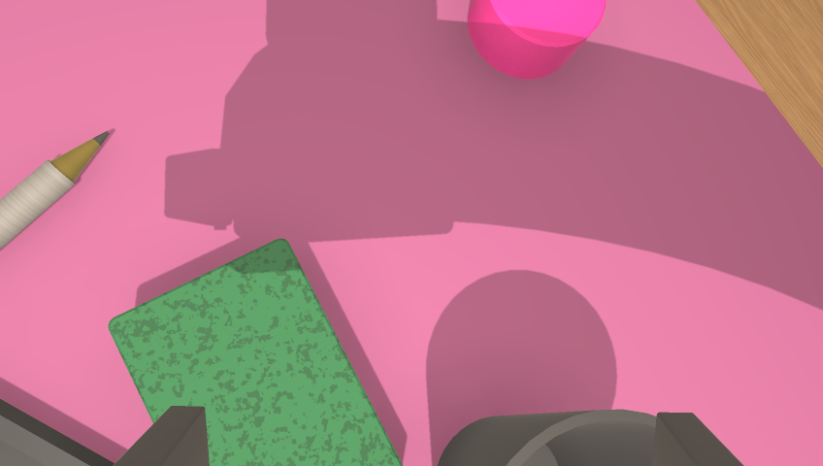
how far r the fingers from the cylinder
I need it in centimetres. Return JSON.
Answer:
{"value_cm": 20.9}
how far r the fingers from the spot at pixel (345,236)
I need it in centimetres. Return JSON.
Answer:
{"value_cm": 17.1}
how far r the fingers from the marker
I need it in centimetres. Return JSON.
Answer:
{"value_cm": 20.7}
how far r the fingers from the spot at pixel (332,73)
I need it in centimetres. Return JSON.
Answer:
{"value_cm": 21.4}
